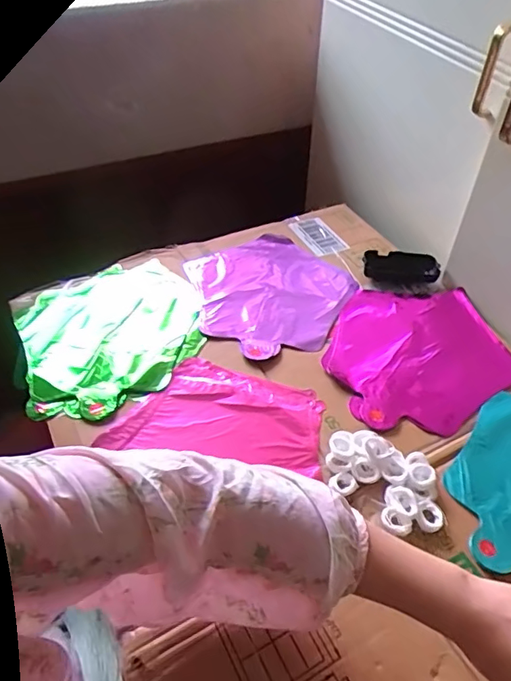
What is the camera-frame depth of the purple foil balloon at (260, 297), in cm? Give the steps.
Opposite edges: (192, 285), (358, 285)
True span across the view ~ 23.9 cm
Span in pixels = 358 - 192 = 166 px
Focal length ~ 510 px
Depth = focal length * true span / span in pixels = 510 * 23.9 / 166 = 73.4 cm
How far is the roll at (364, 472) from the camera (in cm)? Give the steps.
Opposite edges: (351, 472), (379, 472)
True span across the view ~ 2.9 cm
Span in pixels = 379 - 351 = 28 px
Depth = focal length * true span / span in pixels = 510 * 2.9 / 28 = 52.8 cm
